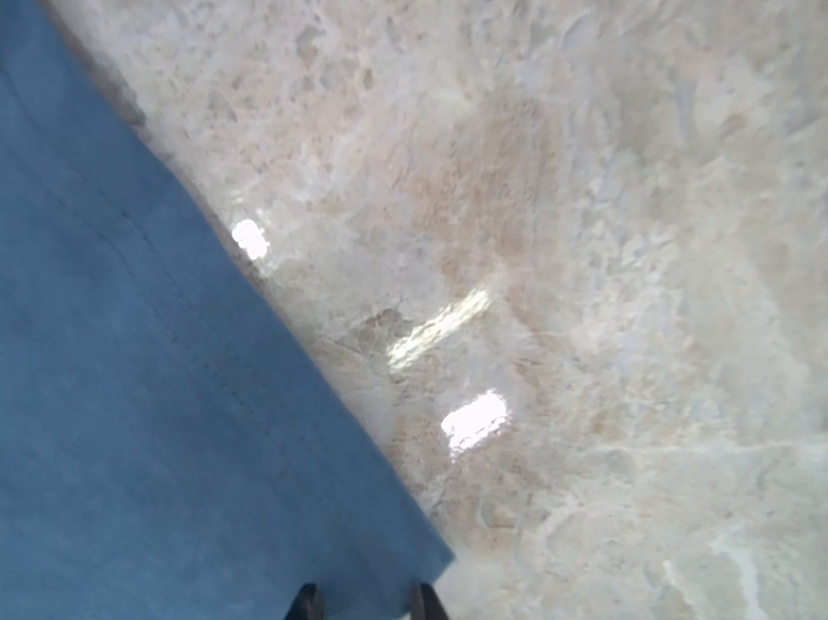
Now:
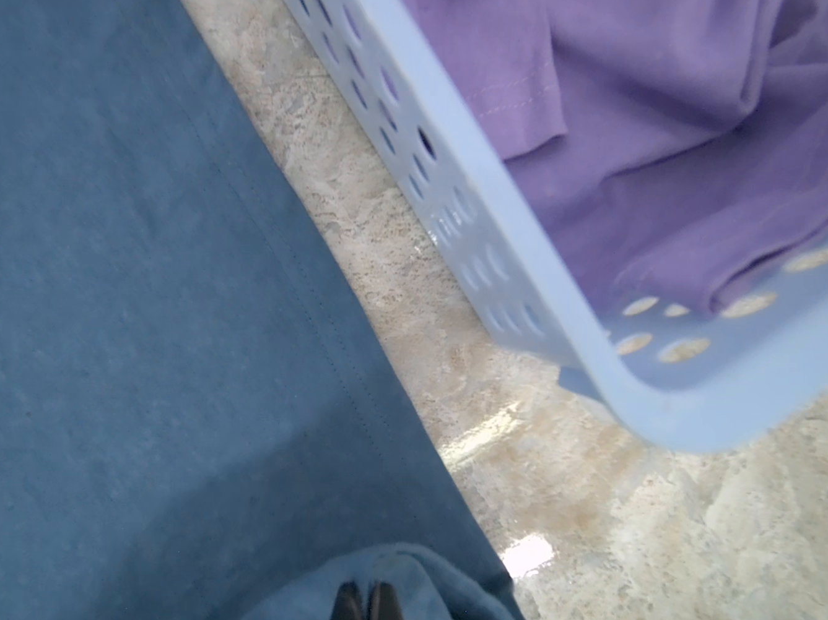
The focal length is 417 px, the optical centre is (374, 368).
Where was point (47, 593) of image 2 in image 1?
out of view
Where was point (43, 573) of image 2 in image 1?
out of view
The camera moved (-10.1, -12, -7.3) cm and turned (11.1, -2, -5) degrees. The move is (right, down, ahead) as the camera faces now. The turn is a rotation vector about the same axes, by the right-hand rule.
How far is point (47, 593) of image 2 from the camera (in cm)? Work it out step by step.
Same point in image 1: out of view, so can't triangulate
Depth by eye: about 15.5 cm
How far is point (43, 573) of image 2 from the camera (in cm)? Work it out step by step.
Same point in image 1: out of view, so can't triangulate
Depth by eye: about 15.5 cm
